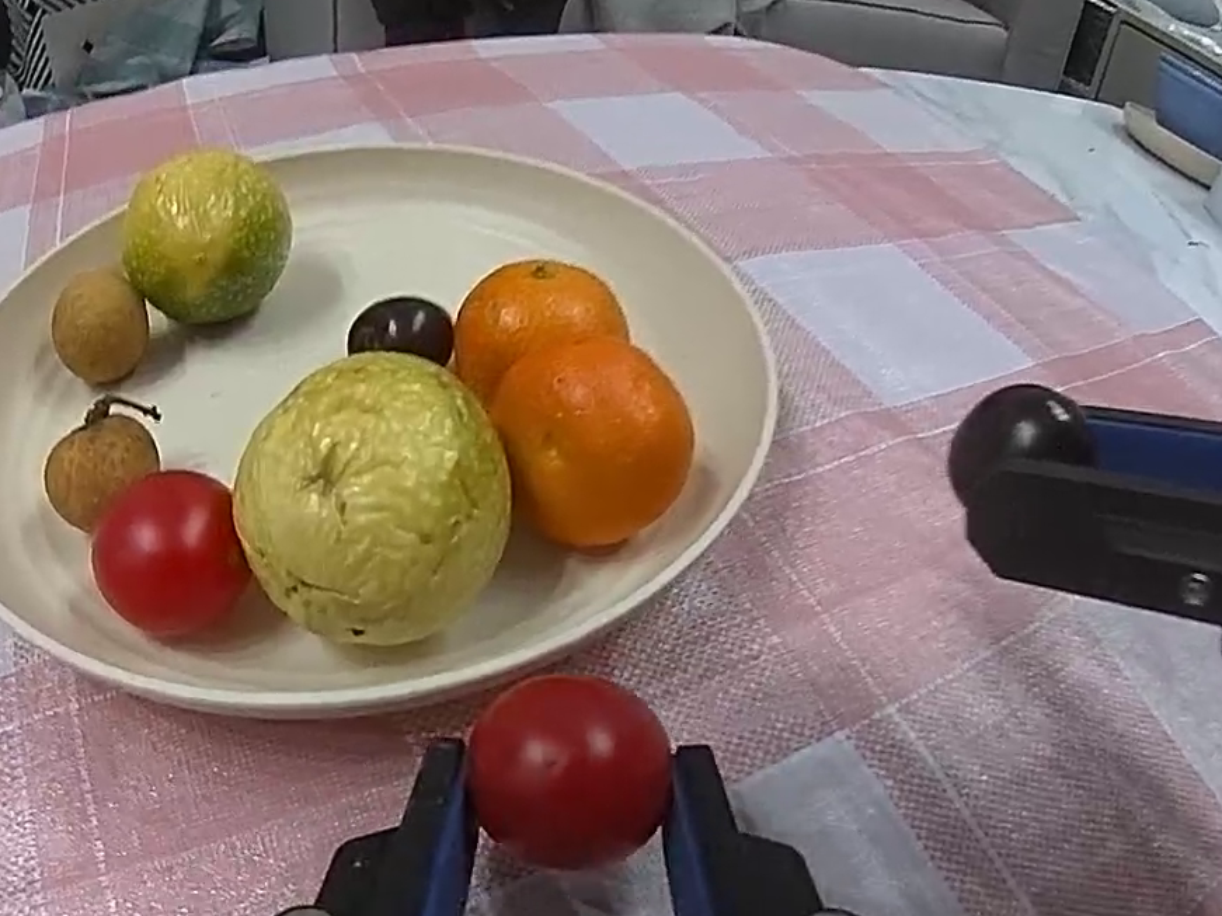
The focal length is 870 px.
Input: If the right half of the photo were blacked out, could you still see the larger green-yellow fruit located at (206, 218)?
Output: yes
Input: If I exchange the positions of the orange located at (595, 427) and the larger green-yellow fruit located at (206, 218), which way does the larger green-yellow fruit located at (206, 218) travel in this photo, left or right?
Output: right
